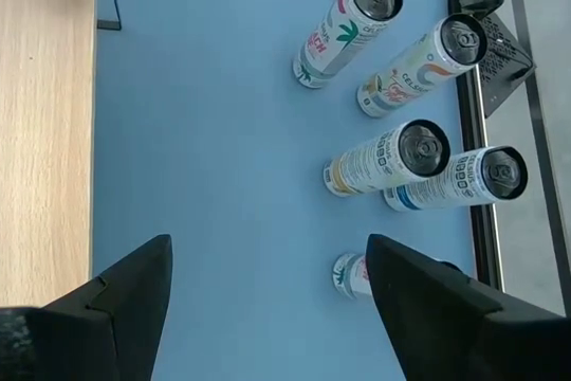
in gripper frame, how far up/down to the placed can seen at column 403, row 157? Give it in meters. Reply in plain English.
In the end effector's frame, the vertical correction needed to align with the placed can seen at column 403, row 157 is 0.023 m down.
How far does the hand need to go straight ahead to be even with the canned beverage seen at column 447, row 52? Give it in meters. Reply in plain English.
Projected onto the approach axis, the distance from the fingertips to the canned beverage seen at column 447, row 52 comes to 0.260 m.
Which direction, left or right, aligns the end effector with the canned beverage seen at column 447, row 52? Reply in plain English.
Compared with the jaws, the canned beverage seen at column 447, row 52 is off to the right.
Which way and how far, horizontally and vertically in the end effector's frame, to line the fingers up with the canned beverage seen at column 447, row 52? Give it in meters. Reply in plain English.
The alignment correction needed for the canned beverage seen at column 447, row 52 in the tool frame is 0.188 m right and 0.067 m up.
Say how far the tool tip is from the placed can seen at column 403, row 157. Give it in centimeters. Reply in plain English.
Straight-line range from the fingertips to the placed can seen at column 403, row 157: 24.3 cm.
